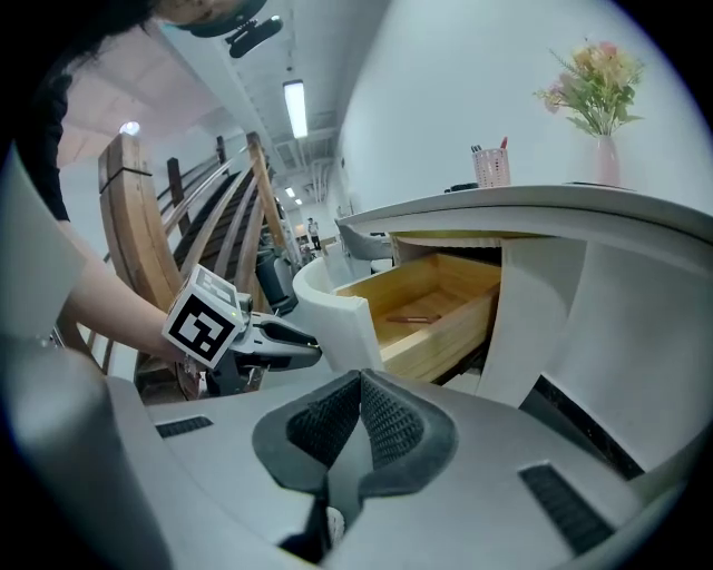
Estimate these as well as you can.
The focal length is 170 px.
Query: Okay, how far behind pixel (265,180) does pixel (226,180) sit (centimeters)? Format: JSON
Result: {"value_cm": 134.2}
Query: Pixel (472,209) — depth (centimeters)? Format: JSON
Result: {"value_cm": 9.4}
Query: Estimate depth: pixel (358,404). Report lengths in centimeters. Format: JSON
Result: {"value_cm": 9.4}
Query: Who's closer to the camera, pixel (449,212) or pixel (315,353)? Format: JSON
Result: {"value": "pixel (449,212)"}
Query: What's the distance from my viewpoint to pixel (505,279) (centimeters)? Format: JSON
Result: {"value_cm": 16.3}
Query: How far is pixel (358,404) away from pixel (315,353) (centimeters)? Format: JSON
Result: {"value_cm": 14.9}
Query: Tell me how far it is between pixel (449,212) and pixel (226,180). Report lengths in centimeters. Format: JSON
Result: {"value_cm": 561.7}
